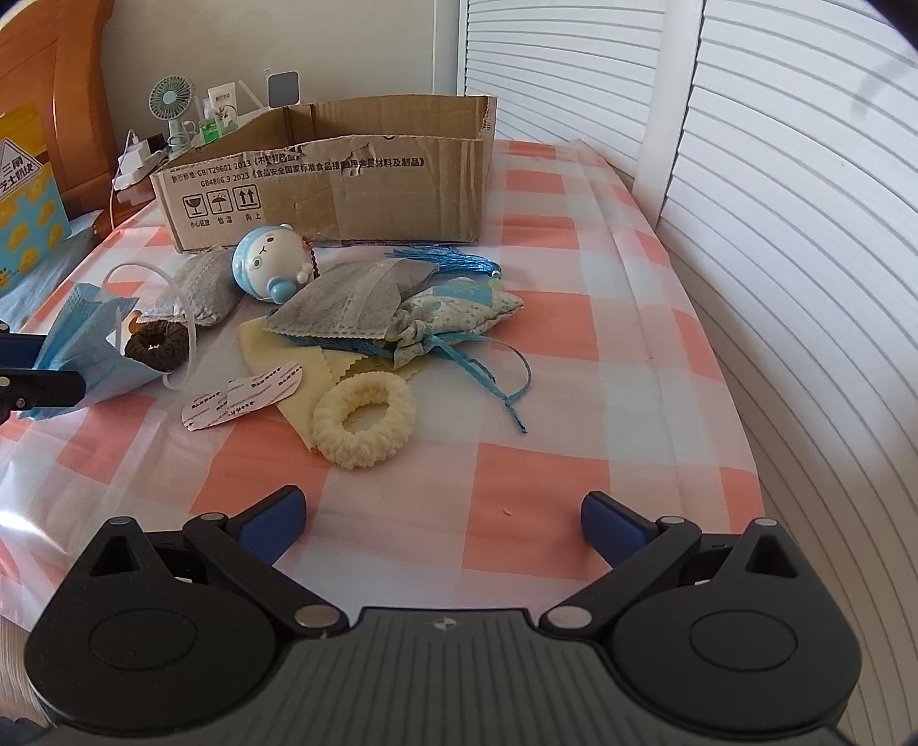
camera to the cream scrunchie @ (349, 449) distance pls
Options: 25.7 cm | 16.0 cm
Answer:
16.0 cm
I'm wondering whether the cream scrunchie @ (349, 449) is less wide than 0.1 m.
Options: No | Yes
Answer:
Yes
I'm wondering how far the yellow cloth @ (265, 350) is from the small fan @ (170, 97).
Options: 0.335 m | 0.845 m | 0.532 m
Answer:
0.845 m
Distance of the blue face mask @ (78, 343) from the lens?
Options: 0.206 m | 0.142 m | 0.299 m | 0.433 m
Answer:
0.142 m
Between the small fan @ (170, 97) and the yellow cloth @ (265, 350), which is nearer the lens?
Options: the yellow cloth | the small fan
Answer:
the yellow cloth
